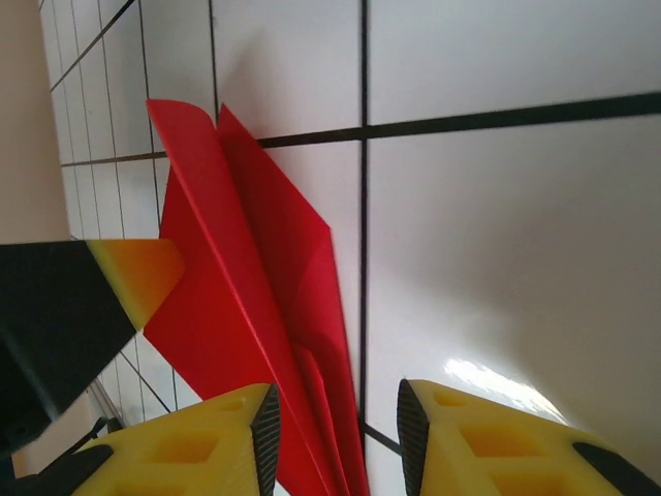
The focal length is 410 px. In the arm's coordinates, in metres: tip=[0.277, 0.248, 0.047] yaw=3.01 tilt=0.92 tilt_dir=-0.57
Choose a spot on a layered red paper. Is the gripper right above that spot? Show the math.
Layered red paper: at (251, 315)
Going straight down, the gripper lands at: (436, 361)
Gap right in the image ≈ -0.060 m
Gap up in the image ≈ 0.006 m
Image right, in the arm's axes = (cos(yaw), sin(yaw)) = (cos(3.01), sin(3.01)) = (-0.991, 0.131)
Image up, in the arm's axes = (-sin(yaw), cos(yaw)) = (-0.131, -0.991)
Move = gap right × image right + gap up × image up = -0.060 × (-0.991, 0.131) + 0.006 × (-0.131, -0.991) = (0.059, -0.014) m
Target = tip + move = (0.277, 0.248) + (0.059, -0.014) = (0.336, 0.234) m
Distance to move = √(0.059² + (-0.014)²) = 0.061 m
Lined up (within 0.02 m)? 0.061 ≥ 0.02, so no
